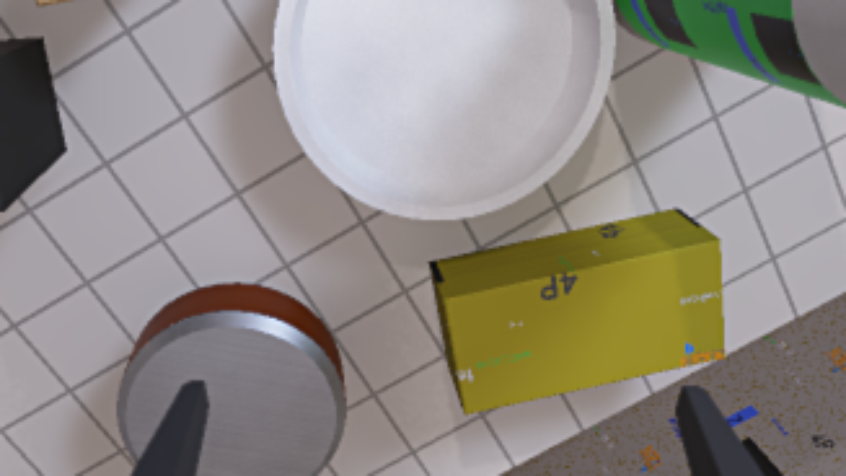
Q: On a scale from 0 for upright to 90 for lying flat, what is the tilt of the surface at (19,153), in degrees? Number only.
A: 0
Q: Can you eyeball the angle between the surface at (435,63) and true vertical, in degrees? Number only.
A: 90
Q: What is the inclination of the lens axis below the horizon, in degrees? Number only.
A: 69
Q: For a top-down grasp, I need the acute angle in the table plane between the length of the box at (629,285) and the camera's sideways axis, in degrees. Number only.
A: 10
